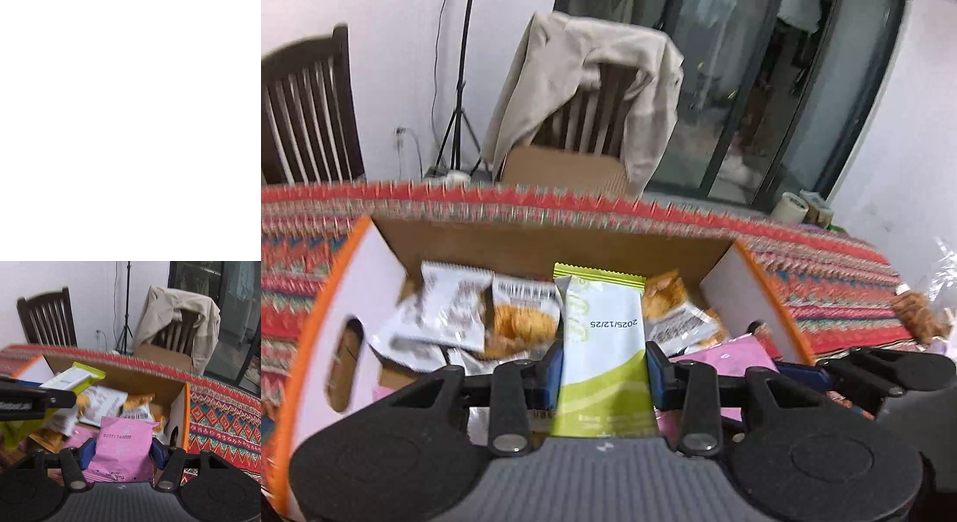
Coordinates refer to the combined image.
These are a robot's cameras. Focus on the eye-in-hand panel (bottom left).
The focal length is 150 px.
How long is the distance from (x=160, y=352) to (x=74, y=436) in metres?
0.854

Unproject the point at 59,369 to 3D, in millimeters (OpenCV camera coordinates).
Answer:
(-165, -55, 319)

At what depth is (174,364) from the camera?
0.874 m

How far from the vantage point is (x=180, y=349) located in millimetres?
992

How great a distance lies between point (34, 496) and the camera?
3.7 cm

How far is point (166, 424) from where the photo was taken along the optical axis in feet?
0.839

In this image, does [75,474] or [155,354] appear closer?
[75,474]

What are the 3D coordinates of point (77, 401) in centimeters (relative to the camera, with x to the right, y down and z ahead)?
(-9.9, 1.9, 26.8)

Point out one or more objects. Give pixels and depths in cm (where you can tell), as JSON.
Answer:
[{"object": "green packet", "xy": [74, 379]}, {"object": "dark wooden chair", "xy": [48, 319], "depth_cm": 73.1}, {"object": "light stand", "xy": [126, 311], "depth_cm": 141.3}, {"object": "red patterned cloth", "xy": [232, 417], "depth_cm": 28.1}, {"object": "pink snack packet", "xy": [122, 451], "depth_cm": 11.3}]

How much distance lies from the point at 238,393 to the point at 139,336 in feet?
2.570

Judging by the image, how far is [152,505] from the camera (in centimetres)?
4.1

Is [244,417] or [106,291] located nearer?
[244,417]

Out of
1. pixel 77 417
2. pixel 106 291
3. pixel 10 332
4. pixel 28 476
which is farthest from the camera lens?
pixel 106 291

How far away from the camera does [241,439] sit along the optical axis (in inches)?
9.34

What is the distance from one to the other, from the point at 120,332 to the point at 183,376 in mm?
1404

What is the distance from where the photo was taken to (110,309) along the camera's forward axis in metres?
1.343

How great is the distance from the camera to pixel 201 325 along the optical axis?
2.663ft

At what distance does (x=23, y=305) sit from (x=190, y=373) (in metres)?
0.807
